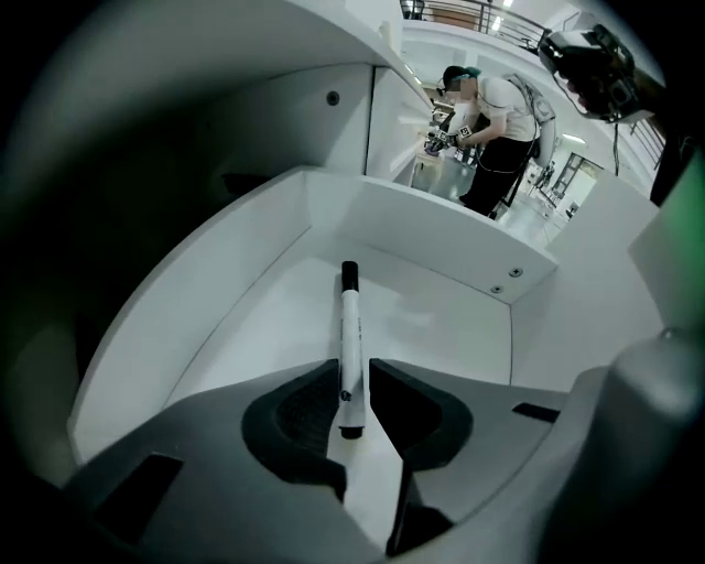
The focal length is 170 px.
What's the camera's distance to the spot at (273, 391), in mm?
about 60 millimeters
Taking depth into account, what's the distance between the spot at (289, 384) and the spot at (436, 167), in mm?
about 1752 millimeters
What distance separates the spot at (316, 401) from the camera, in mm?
about 72 millimeters
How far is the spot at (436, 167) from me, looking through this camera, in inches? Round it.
about 48 inches
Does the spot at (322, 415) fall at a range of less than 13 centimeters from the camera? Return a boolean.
true
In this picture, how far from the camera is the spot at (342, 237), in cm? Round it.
about 20 centimeters
